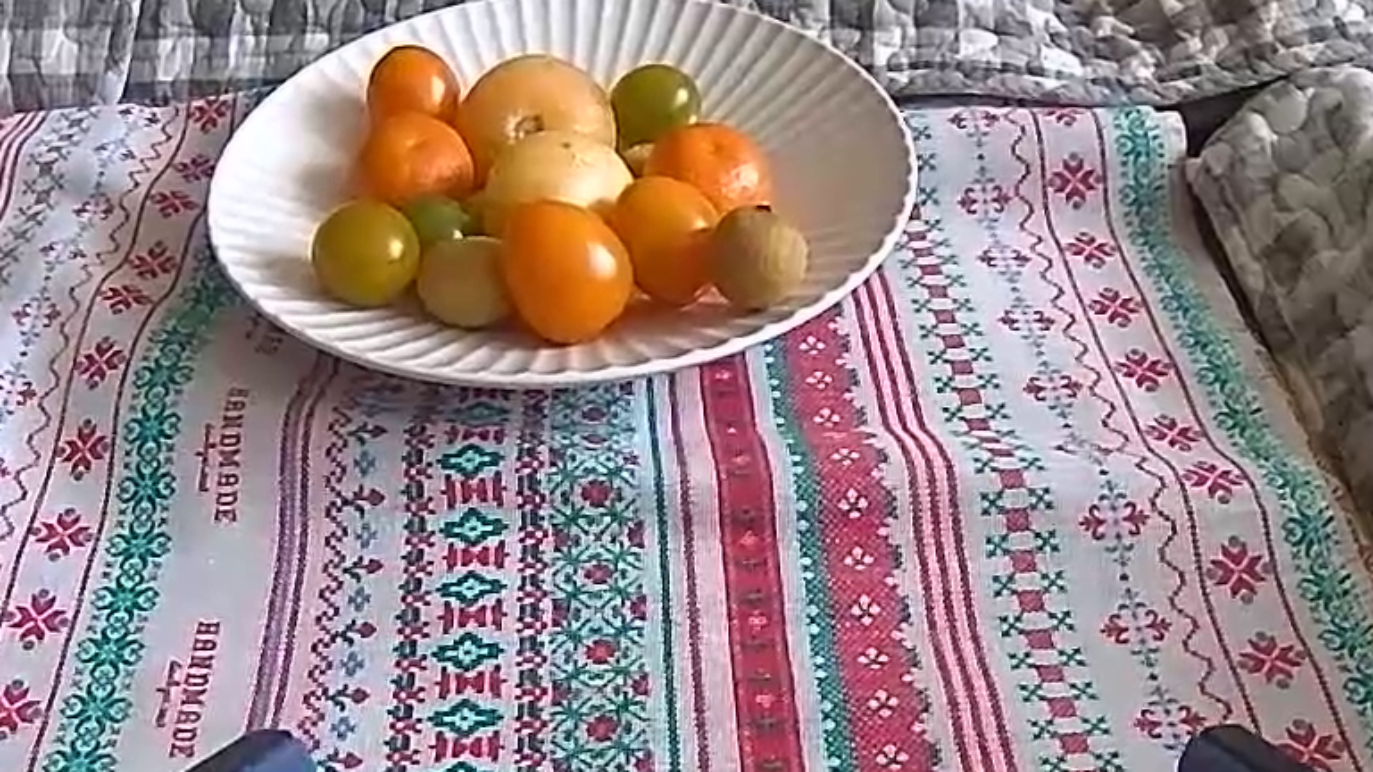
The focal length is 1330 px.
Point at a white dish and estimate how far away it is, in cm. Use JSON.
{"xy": [841, 154], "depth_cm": 40.3}
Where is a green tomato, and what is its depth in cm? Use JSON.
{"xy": [365, 252], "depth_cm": 34.1}
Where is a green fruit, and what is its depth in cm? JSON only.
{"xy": [465, 292], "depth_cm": 34.6}
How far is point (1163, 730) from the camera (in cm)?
29.1
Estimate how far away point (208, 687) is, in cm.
29.5
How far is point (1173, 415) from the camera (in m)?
0.371
